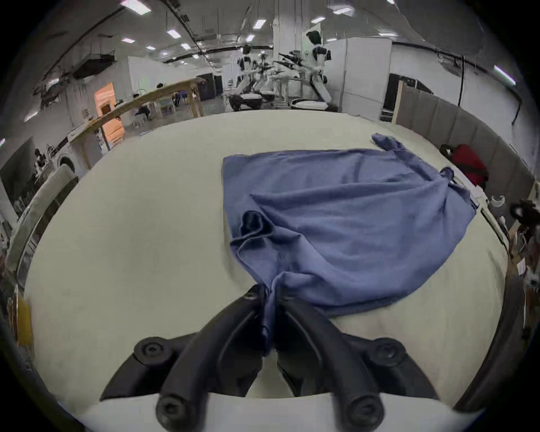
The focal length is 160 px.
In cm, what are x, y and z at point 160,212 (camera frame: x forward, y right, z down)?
(19.7, -15.9, -0.6)

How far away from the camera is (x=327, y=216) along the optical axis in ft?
0.516

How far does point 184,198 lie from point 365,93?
3.240 metres

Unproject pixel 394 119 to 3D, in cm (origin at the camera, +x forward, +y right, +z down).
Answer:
(85.5, 98.0, -76.4)

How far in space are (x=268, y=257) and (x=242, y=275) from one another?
0.099 ft

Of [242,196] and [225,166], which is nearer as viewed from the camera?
[242,196]

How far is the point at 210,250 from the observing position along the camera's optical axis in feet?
0.509

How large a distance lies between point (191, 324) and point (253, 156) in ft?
0.899

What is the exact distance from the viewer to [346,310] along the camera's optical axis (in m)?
0.107

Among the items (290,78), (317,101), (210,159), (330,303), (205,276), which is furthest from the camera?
(290,78)

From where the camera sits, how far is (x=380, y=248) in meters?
0.131

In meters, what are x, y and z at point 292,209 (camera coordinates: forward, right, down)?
(0.165, 0.023, -0.008)

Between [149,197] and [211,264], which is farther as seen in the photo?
[149,197]

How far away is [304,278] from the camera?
117 millimetres

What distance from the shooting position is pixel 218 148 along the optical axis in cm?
34.3

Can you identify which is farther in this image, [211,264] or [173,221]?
[173,221]

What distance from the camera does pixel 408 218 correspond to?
15.1cm

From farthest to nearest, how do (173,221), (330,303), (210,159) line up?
(210,159) → (173,221) → (330,303)

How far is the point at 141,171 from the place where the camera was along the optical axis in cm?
30.2

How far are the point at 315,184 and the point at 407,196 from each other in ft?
0.477

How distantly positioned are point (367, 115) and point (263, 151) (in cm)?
298.5

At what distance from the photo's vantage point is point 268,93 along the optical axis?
356.9 centimetres

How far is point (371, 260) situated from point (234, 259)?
12.7 centimetres
